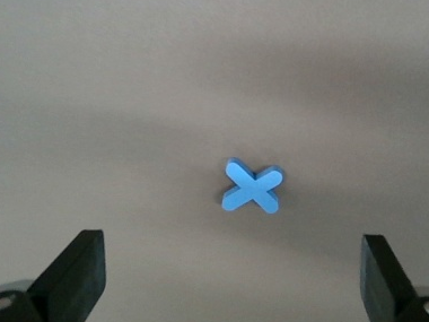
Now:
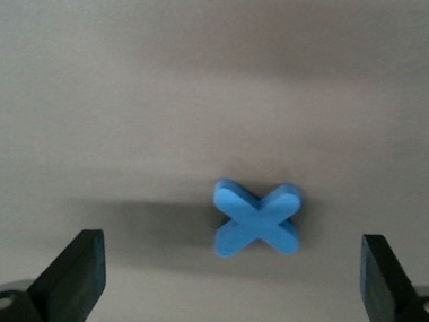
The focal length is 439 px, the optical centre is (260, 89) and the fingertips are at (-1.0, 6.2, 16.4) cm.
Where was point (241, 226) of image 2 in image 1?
[241, 190]
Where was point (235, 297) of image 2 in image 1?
[230, 241]
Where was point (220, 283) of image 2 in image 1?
[222, 230]
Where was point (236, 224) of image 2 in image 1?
[239, 188]
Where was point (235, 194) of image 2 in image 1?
[241, 168]
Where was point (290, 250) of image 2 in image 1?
[272, 210]
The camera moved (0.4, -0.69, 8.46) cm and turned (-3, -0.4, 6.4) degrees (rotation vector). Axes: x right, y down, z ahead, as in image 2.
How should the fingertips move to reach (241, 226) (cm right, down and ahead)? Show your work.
In image 1: (241, 190)
Lens distortion: small
Without the rotation = (241, 190) rotated by (3, 0.4, -6.4) degrees = (254, 167)
Shift in y = 167 - 226 = -59 px
Pixels from centre = 167 - 89 = 78 px
Depth = (focal length * move down - pixels from centre * move ahead) / shift = (439 * (-0.69) - 78 * 8.46) / (-59) = (-302.91 - 659.88) / (-59) = -962.79 / (-59) = 16.3 cm
Right of the camera = (x - centre x) * depth / focal length = (241 - 260) * 16.3 / 439 = -0.7 cm
Down from the camera = (y - centre y) * depth / focal length = (226 - 89) * 16.3 / 439 = 5.1 cm
From the fingertips = (right, down, depth) - fingertips = (-0.7, 5.1, 16.3) - (-1.0, 6.2, 16.4) = (0.3, -1.1, -0.1) cm
Between the fingers? maybe
